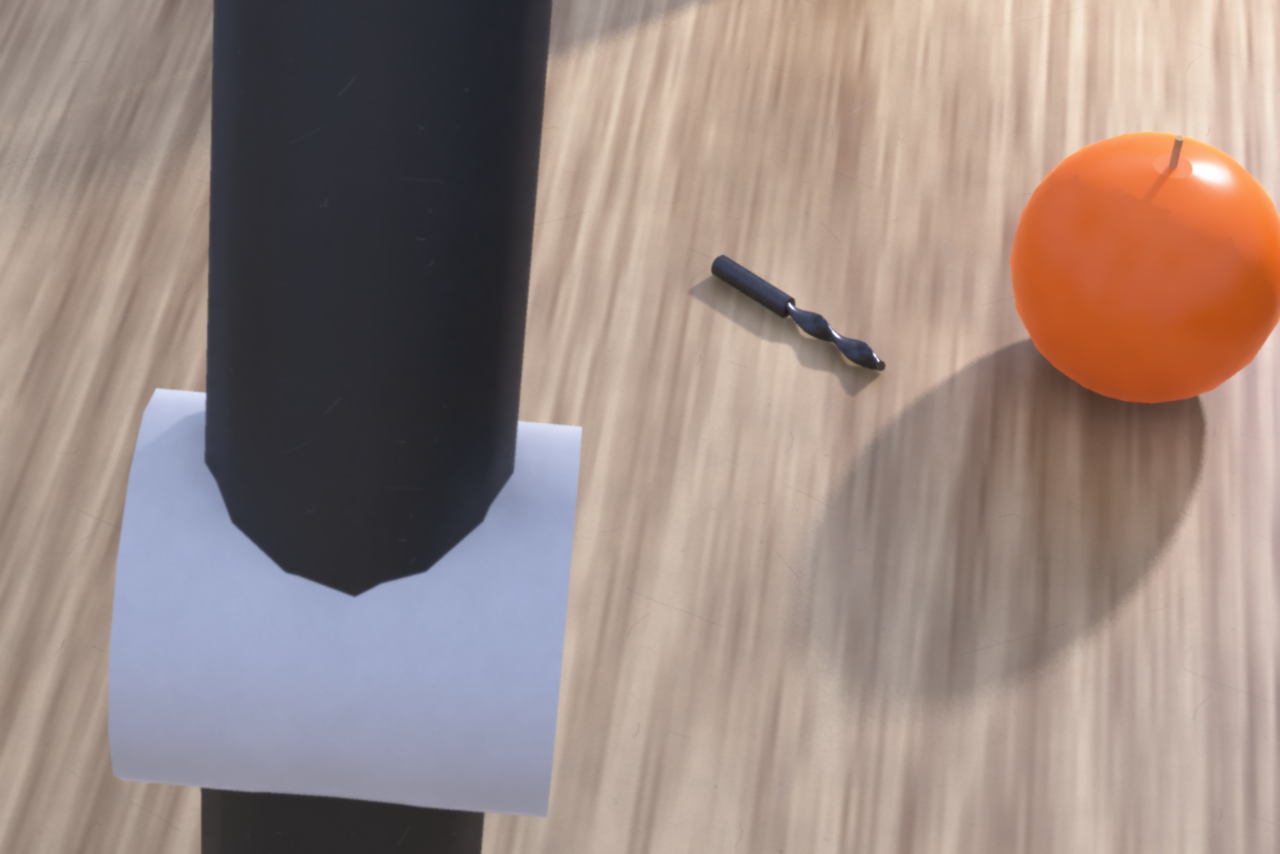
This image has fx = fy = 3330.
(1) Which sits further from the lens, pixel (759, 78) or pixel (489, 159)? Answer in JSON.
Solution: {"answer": "pixel (759, 78)"}
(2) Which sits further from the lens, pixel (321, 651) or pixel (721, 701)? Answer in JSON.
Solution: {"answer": "pixel (721, 701)"}
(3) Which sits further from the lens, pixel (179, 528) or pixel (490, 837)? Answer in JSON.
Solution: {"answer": "pixel (490, 837)"}
